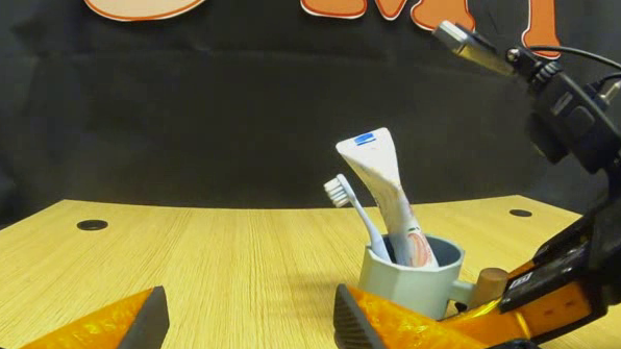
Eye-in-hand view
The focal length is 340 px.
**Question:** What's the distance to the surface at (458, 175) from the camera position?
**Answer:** 672 mm from the camera.

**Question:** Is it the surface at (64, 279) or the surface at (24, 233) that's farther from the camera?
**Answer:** Farther: the surface at (24, 233)

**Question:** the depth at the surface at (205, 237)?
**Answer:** 465 mm from the camera.

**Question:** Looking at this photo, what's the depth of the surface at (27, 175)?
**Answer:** Estimated at 466 mm.

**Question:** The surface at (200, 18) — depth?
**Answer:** 463 mm.

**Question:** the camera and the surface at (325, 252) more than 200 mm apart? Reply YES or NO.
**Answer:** YES

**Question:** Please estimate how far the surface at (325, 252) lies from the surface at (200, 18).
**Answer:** roughly 453 mm

